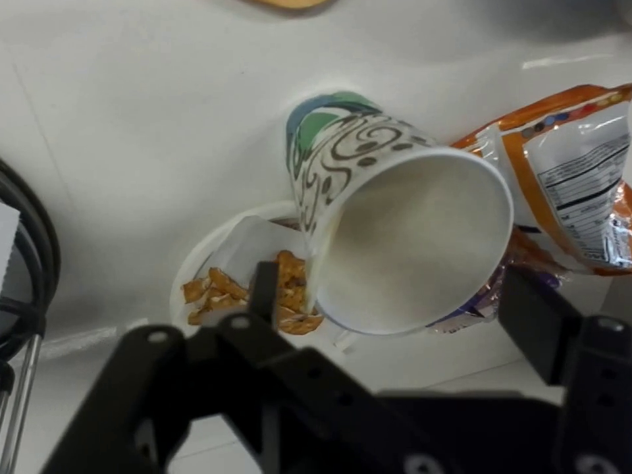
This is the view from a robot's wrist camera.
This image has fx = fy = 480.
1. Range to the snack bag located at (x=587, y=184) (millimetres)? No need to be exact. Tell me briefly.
Roughly 267 mm from the viewpoint.
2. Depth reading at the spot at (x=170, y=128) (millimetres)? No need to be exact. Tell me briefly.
It's about 250 mm away.
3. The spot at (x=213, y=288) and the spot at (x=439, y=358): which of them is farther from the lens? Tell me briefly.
the spot at (x=439, y=358)
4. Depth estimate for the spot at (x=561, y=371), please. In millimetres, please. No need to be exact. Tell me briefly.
That's 132 mm.
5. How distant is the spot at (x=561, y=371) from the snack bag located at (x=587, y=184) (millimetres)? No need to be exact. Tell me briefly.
170 mm or so.
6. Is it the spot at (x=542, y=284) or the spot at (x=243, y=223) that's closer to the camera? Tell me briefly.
I'd say the spot at (x=542, y=284).
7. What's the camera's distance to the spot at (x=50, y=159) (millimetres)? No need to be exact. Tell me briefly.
Its depth is about 242 mm.
